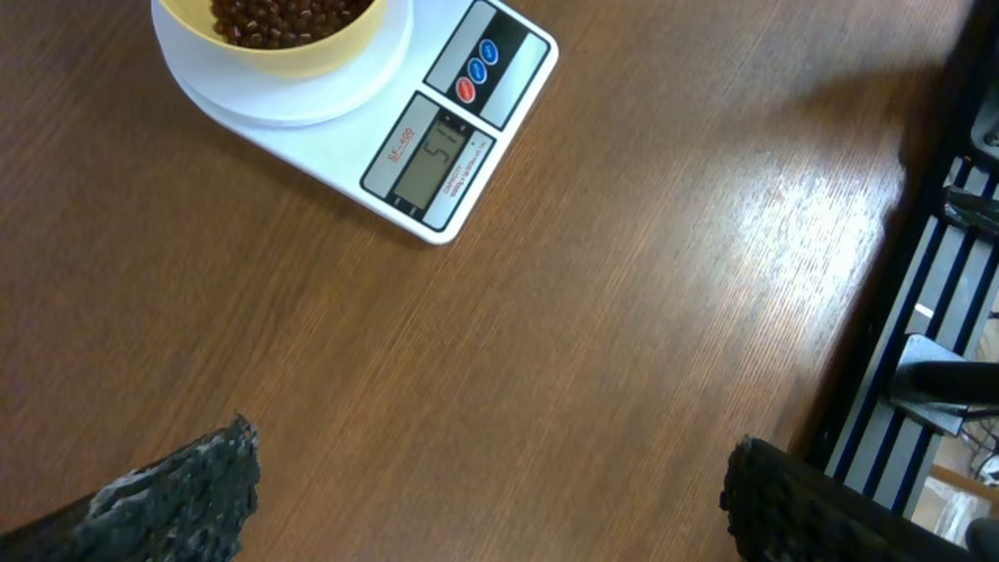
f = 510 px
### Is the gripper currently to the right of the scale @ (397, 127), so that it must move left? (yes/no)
Yes.

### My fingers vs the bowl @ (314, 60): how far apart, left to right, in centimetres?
Left 9.2 cm.

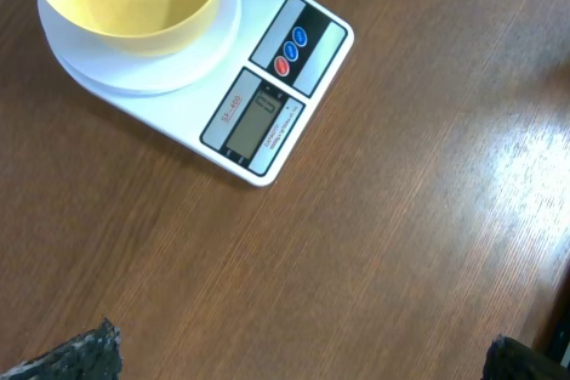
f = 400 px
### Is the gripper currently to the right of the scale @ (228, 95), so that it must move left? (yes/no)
Yes.

